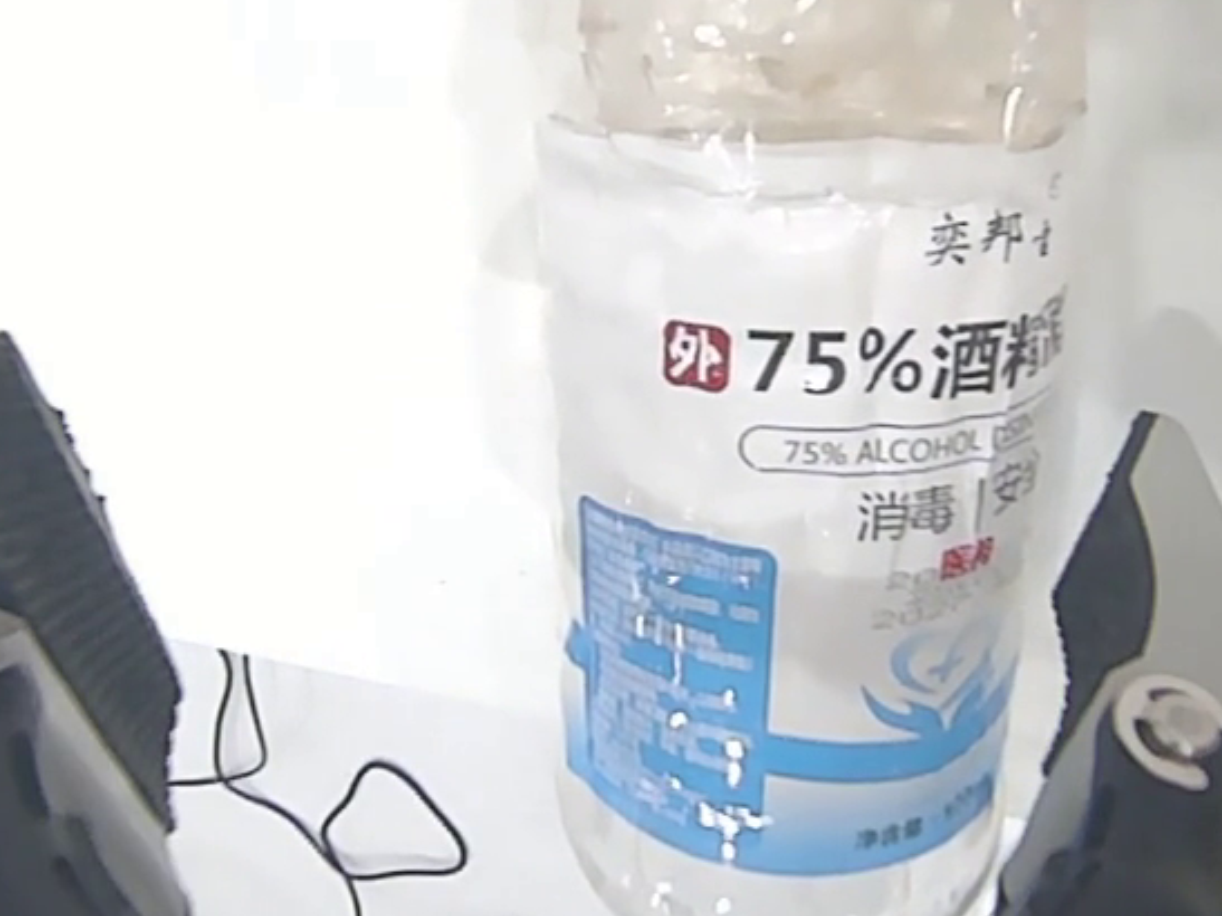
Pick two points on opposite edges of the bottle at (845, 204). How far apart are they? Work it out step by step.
Real size ≈ 5.1 cm
Opposite edges: (541, 188), (1063, 216)
Size in pixels = √((1063 - 541)² + (216 - 188)²) = 523 px
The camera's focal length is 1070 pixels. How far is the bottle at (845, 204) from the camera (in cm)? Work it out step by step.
Distance from the camera = focal length × real size / size in pixels = 1070 × 5.1 / 523 = 10.4 cm
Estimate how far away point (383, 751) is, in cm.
111.4
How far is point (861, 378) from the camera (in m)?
0.101
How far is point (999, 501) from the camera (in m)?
0.110
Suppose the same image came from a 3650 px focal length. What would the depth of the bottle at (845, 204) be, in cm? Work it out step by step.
Distance from the camera = focal length × real size / size in pixels = 3650 × 5.1 / 523 = 35.6 cm
